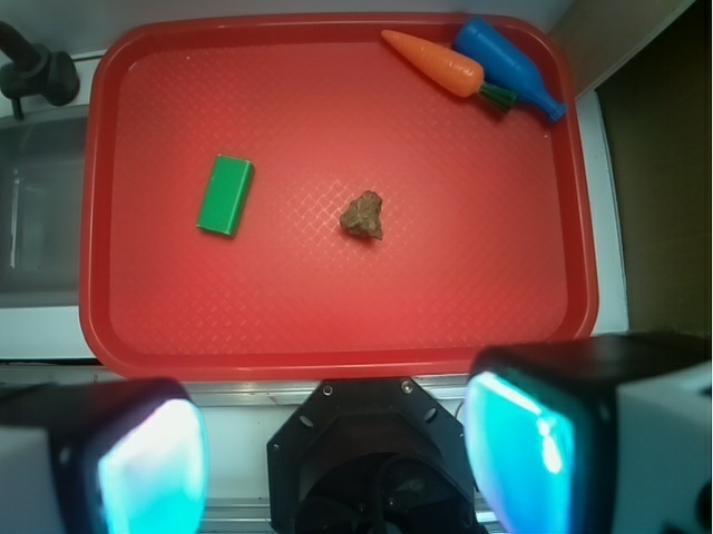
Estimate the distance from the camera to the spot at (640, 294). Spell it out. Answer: Thirty-one centimetres.
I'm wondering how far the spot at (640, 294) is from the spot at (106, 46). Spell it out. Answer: Fifty-five centimetres.
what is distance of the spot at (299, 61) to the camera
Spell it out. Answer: Thirty-two centimetres.
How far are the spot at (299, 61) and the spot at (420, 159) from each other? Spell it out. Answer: Fourteen centimetres.
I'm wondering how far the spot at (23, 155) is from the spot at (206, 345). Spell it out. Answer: Twenty-five centimetres.
